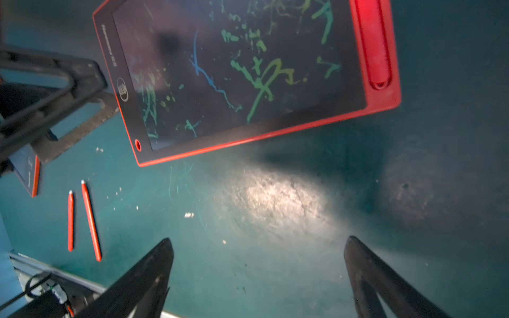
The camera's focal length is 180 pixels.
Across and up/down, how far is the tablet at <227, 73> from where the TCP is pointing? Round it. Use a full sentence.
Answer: Along its own axes, the gripper should go toward the tablet at <227, 73> by 3 cm left and 8 cm up.
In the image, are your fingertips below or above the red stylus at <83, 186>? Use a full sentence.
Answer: The fingertips appear below the red stylus at <83, 186> in the image.
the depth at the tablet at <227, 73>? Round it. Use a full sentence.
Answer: The distance from the camera to the tablet at <227, 73> is 13 cm.
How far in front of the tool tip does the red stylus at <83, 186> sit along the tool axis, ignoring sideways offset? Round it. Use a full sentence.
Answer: In the pointing direction, the distance still to close between the jaws and the red stylus at <83, 186> is 13 cm.
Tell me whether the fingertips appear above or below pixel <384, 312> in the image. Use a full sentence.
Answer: In the image, the fingertips are above pixel <384, 312>.
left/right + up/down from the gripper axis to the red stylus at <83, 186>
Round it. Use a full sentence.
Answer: It's 24 cm left and 6 cm down in the gripper's frame.
